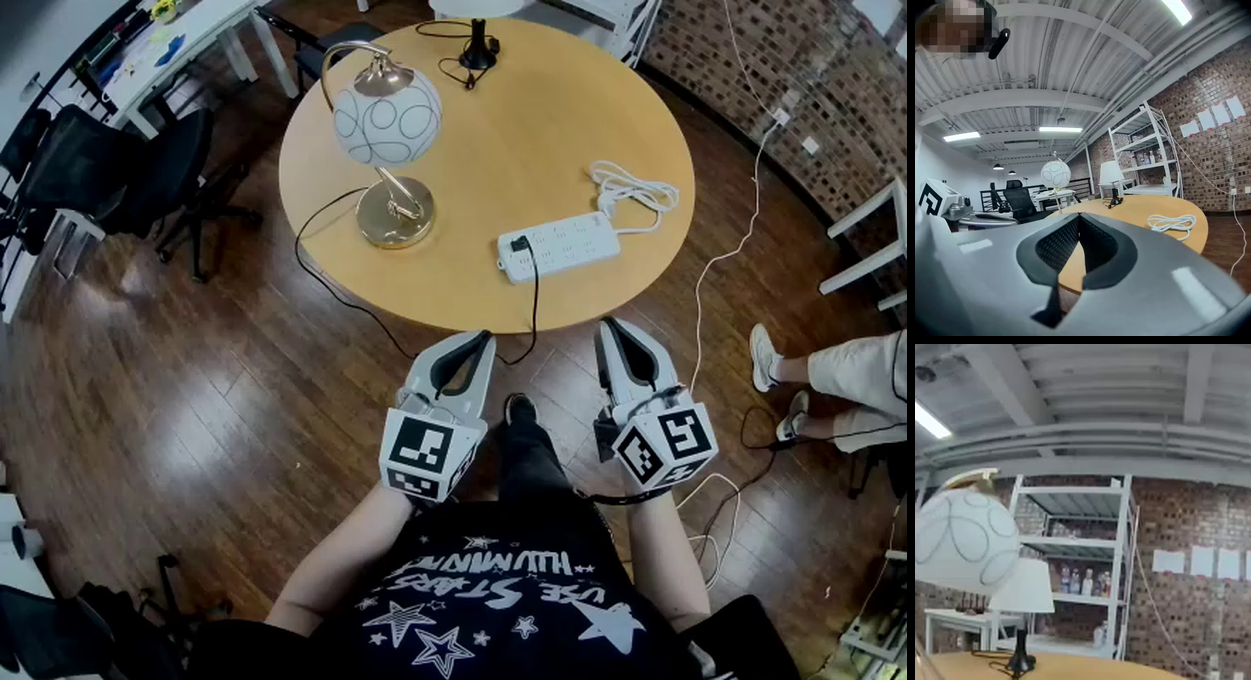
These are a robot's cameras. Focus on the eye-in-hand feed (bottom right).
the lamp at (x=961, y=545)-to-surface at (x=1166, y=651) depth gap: 4.9 ft.
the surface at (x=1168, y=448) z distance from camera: 7.2 ft.
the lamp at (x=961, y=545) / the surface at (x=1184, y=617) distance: 6.7 ft.
